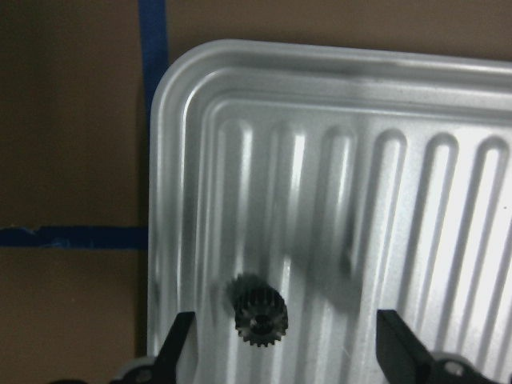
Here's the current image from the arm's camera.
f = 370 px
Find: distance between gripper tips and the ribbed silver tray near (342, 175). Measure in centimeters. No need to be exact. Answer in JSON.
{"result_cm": 7}
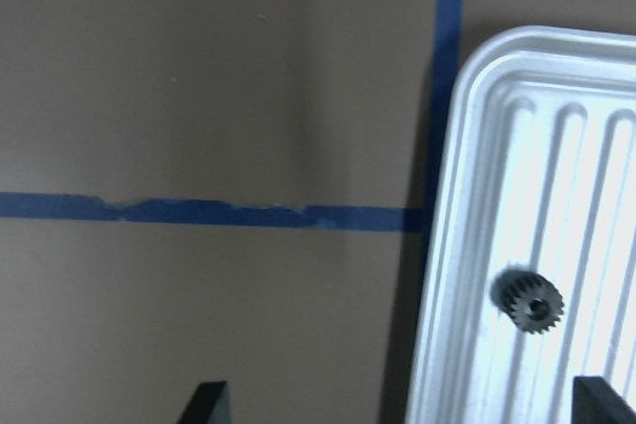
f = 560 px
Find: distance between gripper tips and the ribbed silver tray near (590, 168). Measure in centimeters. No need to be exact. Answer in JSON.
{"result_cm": 12}
